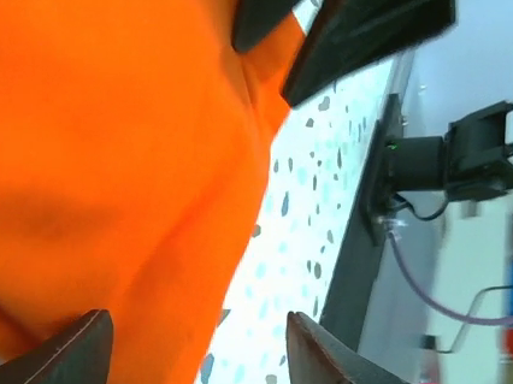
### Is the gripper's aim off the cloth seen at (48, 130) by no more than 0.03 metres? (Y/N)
N

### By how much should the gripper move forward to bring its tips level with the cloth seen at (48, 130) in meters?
0.036

